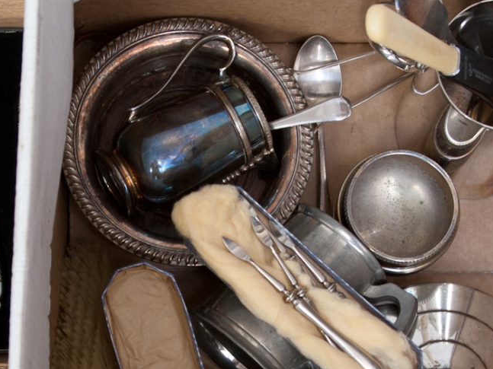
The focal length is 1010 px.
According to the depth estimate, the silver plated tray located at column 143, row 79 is 29.0in from the camera.
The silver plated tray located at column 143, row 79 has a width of 6.8in.
